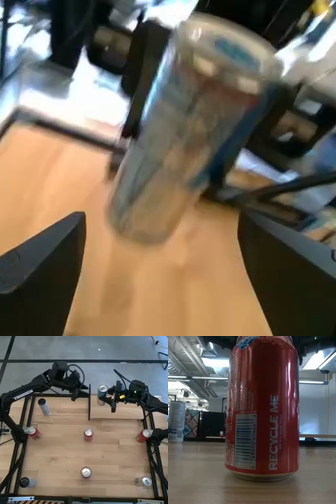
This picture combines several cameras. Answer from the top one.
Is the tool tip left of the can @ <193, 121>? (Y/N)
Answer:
Y.
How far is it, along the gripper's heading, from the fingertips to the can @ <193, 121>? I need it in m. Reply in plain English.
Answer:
Depth-wise, along the approach, the can @ <193, 121> lies in front of the fingers by 0.032 m.
